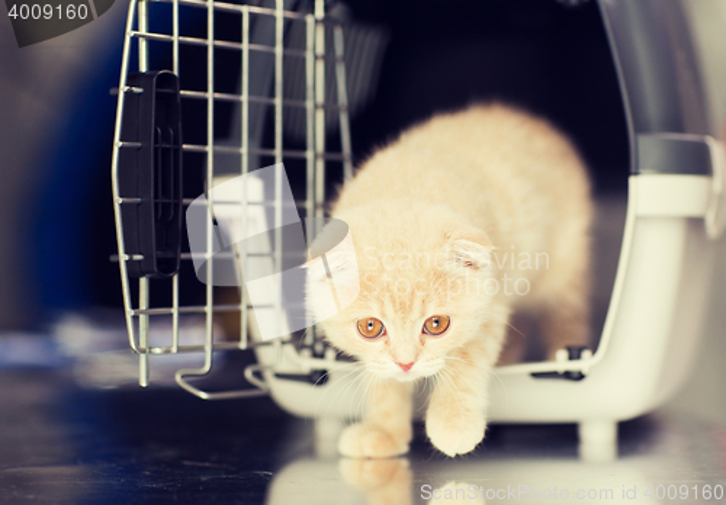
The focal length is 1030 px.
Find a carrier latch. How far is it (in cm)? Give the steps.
Location: (151, 174)
Endpoints: (151, 73), (153, 276)
Size in pixels = sqrt((153 - 151)**2 + (276 - 73)**2) = 203 px
Actual size ~ 10.5 cm
Depth = focal length * actual size / size in pixels = 1030 * 10.5 / 203 = 53.3 cm
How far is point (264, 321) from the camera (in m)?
0.620
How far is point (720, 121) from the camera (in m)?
0.602
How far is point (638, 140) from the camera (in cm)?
56.9
